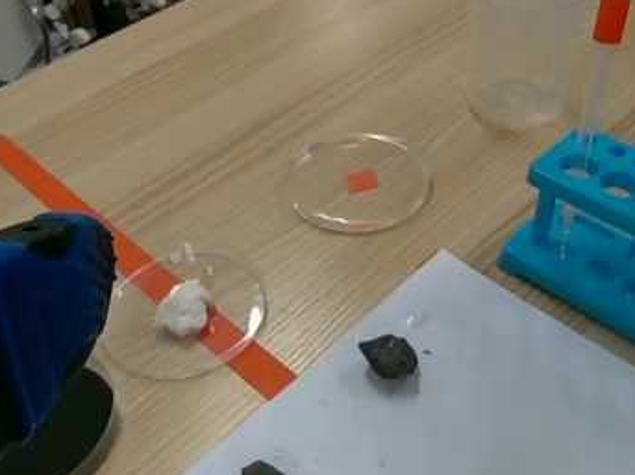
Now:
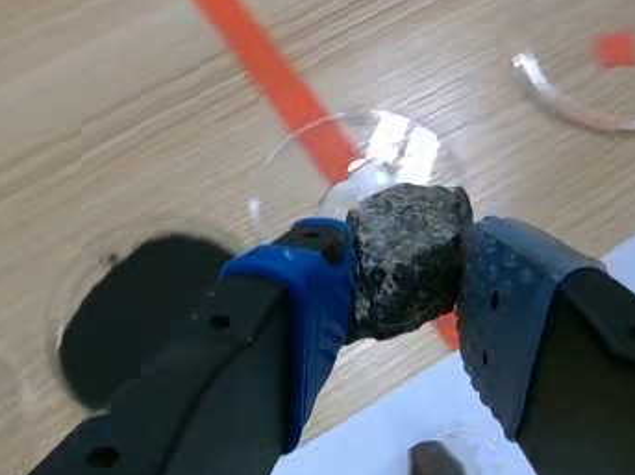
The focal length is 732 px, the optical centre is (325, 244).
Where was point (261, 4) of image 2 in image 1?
[94, 197]
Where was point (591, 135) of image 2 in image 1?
[351, 238]
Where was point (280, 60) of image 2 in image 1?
[112, 231]
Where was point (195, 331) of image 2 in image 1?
on the gripper
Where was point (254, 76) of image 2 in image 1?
hidden
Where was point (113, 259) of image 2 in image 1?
out of view
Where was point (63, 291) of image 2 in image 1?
out of view
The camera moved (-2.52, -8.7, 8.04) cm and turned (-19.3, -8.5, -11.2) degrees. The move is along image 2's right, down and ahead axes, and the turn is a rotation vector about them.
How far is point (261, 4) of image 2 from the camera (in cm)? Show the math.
In image 1: (94, 197)
Lens distortion: small
With the camera's turn undone = (94, 197) rotated by (19.3, 8.5, 11.2) degrees = (233, -96)
Disparity in y = -96 - 4 = -100 px
Pixels from centre = -96 - 244 = -340 px
Depth = (focal length * move down - pixels from centre * move ahead) / disparity = (732 * (-8.7) - (-340) * 8.04) / (-100) = (-6368.4 - (-2733.6)) / (-100) = -3634.8 / (-100) = 36.3 cm
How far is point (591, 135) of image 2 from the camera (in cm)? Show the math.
In image 1: (351, 238)
Lens distortion: small
With the camera's turn undone = (351, 238) rotated by (19.3, 8.5, 11.2) degrees = (493, -3)
Disparity in y = -3 - 135 = -138 px
Pixels from centre = -3 - 244 = -247 px
Depth = (focal length * move down - pixels from centre * move ahead) / disparity = (732 * (-8.7) - (-247) * 8.04) / (-138) = (-6368.4 - (-1985.88)) / (-138) = -4382.52 / (-138) = 31.8 cm
